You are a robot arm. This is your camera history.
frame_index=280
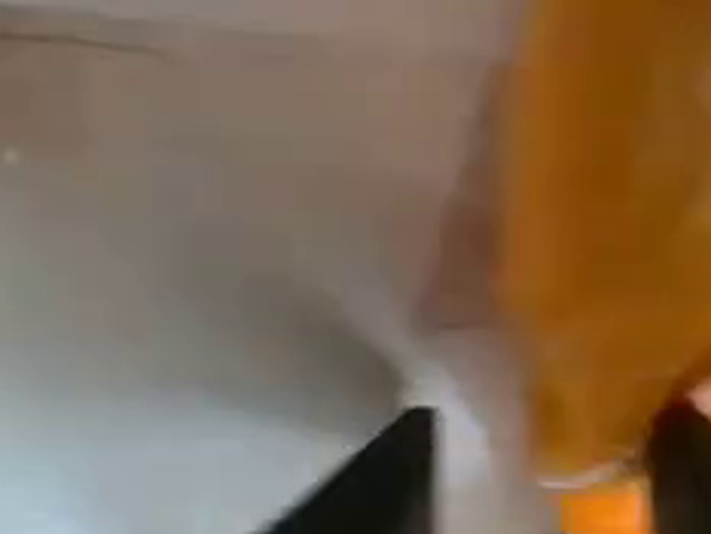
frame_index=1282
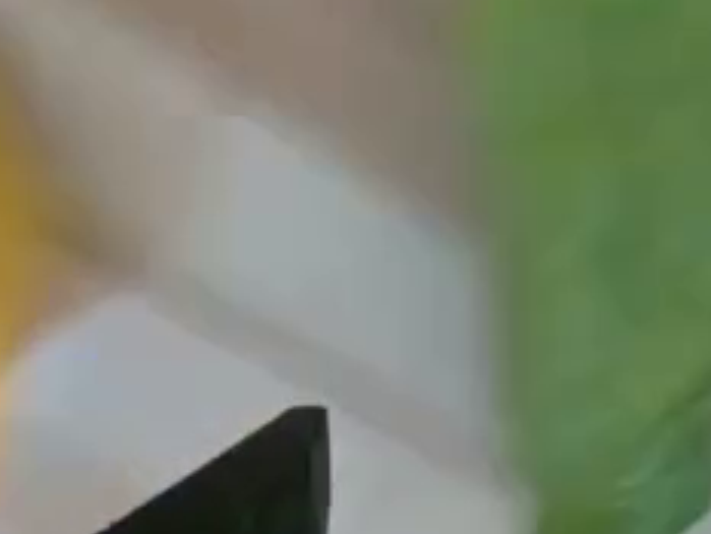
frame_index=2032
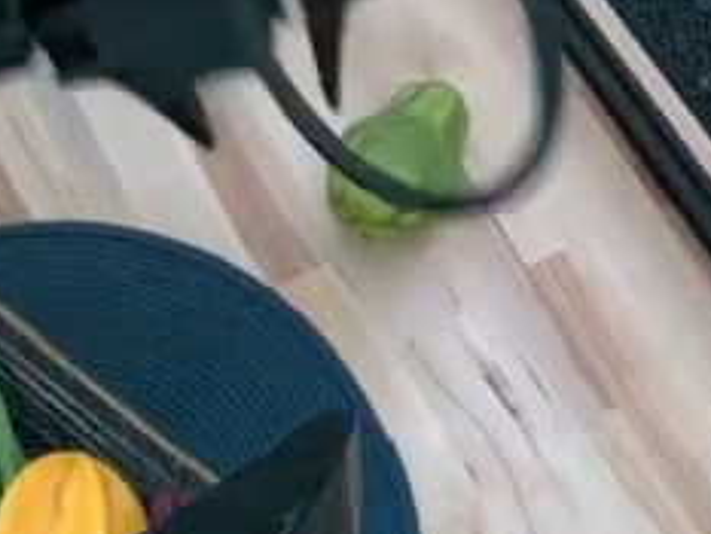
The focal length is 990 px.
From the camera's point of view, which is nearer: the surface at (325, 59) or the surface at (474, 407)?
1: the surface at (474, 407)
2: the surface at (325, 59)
2

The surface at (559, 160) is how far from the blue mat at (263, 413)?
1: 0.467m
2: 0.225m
2

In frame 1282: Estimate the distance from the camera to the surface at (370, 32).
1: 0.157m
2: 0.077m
1

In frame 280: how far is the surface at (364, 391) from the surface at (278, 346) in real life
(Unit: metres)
0.013m

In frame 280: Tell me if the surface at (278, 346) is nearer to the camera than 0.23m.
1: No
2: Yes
2

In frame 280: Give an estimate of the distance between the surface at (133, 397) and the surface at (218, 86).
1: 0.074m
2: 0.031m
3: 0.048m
2

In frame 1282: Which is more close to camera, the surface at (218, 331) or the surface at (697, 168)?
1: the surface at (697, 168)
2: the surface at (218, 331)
1

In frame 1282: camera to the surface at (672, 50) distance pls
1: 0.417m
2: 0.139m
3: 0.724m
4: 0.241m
2

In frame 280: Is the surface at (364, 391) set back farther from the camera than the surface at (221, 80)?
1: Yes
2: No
1

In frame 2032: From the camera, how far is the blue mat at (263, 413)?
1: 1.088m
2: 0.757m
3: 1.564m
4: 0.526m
4

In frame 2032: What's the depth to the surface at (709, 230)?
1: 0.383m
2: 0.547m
2

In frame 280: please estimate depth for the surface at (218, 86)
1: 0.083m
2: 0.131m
1

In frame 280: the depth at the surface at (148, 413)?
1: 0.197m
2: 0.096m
2

